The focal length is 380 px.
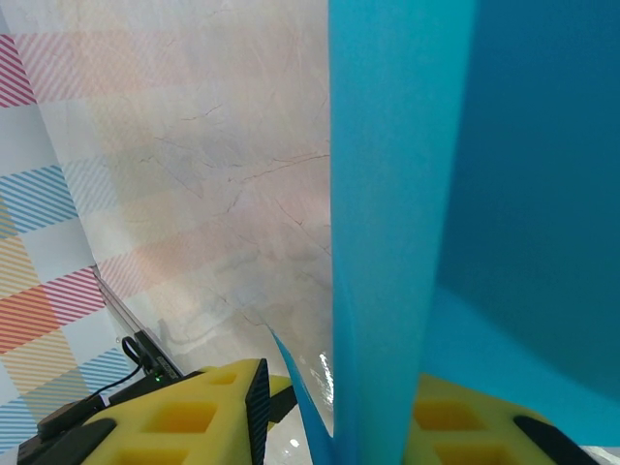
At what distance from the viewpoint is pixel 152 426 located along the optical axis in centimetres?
6.3

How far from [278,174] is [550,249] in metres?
0.096

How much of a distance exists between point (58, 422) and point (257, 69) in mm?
388

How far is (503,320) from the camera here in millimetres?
92

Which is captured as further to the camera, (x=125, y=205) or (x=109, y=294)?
(x=109, y=294)

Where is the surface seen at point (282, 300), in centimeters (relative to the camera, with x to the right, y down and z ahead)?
(-1.1, 3.2, 18.2)

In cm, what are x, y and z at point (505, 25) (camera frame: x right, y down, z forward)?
(3.7, -3.9, 7.0)

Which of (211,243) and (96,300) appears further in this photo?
(96,300)

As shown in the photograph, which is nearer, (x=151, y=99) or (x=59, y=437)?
(x=151, y=99)

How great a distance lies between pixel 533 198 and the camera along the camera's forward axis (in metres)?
0.078

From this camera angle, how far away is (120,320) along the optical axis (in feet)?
1.983

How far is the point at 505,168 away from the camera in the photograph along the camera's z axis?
0.258ft

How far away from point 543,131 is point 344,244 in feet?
0.225

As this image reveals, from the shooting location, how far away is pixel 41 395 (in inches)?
25.14

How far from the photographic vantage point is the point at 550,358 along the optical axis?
88 millimetres

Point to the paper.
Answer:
(387, 194)

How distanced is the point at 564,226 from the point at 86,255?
69.2cm

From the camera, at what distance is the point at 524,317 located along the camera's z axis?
8.8cm
